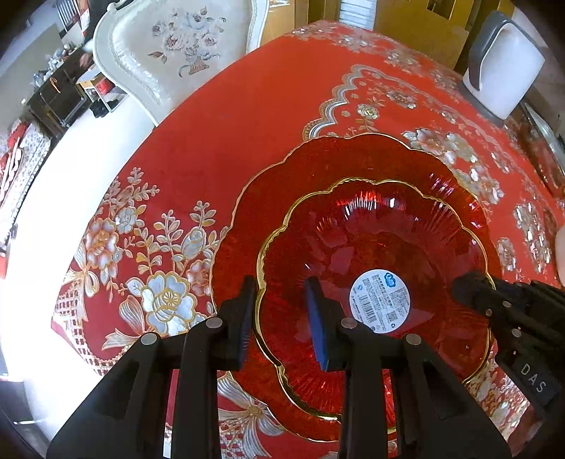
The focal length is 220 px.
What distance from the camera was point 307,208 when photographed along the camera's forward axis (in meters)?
0.132

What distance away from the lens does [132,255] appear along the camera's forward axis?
0.159 meters

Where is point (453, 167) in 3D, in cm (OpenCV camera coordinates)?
(20.1, -7.5, 18.5)

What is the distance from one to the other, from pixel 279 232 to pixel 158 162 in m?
0.159

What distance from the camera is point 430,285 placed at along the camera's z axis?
0.125m

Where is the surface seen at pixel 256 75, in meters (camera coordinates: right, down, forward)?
(-0.032, -0.214, 0.242)

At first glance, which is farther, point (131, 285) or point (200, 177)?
point (200, 177)

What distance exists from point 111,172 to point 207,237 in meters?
1.470

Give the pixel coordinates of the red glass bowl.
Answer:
[381, 247]

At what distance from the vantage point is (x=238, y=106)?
21.7cm

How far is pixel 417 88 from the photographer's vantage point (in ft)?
0.789

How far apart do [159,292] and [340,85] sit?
11.99 inches

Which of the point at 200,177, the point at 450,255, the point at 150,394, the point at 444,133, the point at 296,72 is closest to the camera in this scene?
the point at 150,394

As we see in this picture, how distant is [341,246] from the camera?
0.137 m

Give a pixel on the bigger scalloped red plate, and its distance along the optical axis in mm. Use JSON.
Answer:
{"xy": [283, 184], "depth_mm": 128}

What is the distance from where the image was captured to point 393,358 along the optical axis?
2.39 inches

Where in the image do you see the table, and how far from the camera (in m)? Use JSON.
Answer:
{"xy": [219, 117], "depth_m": 0.211}

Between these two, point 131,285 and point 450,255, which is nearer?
point 450,255

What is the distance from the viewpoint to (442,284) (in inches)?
4.81

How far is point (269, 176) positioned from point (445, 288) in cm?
14.5
